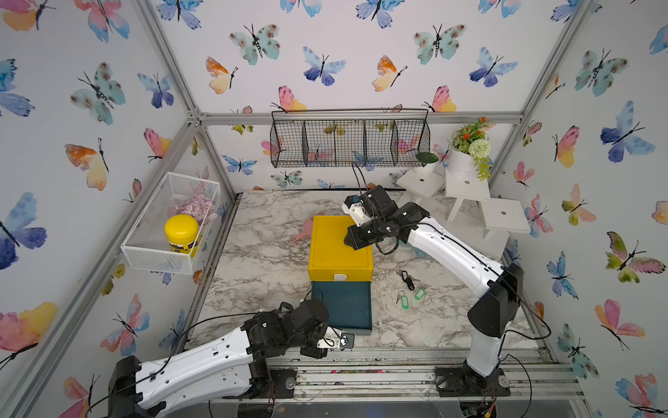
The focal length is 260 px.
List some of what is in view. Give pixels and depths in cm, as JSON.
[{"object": "key with black tag", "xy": [409, 280], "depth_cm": 95.9}, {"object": "yellow plastic drawer box", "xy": [333, 259], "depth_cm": 76.3}, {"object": "pink flower bunch", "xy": [200, 207], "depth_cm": 70.4}, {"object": "white stepped plant stand", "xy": [458, 189], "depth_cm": 94.0}, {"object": "blue plastic dustpan", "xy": [422, 256], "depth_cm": 100.7}, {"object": "aluminium base rail", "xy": [324, 375], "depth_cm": 77.2}]
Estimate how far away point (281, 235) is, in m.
1.094
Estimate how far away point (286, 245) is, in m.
1.063
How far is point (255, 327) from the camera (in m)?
0.528
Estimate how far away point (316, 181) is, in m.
1.247
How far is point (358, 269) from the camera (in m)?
0.748
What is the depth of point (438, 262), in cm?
54.7
